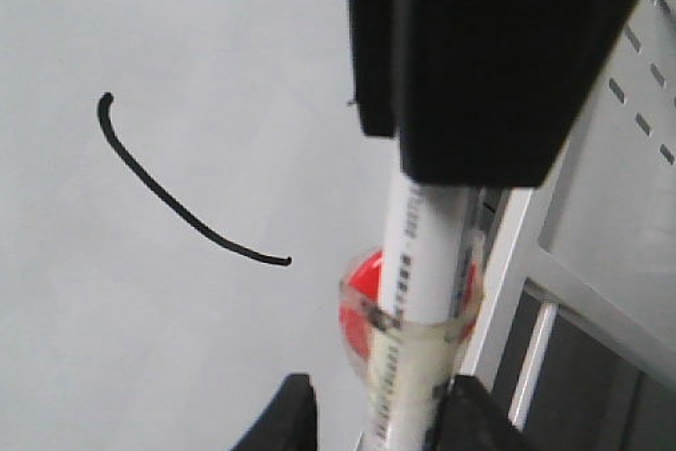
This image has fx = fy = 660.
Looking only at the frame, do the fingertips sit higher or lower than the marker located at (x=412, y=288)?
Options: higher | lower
lower
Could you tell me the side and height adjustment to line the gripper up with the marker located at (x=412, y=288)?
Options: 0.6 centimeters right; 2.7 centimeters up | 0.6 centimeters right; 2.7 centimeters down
0.6 centimeters right; 2.7 centimeters up
